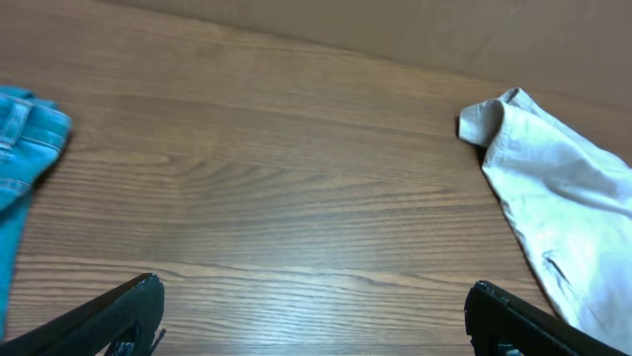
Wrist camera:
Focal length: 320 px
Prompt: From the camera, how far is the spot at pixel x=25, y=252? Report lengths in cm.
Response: about 28.6 cm

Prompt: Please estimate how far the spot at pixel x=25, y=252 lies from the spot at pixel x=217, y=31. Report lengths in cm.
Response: about 37.6 cm

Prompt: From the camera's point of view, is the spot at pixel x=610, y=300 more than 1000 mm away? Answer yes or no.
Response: no

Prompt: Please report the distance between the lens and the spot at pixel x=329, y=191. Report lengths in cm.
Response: about 39.7 cm

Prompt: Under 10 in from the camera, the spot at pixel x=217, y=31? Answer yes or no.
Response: no

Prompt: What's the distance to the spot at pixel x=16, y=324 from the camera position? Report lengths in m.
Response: about 0.259 m

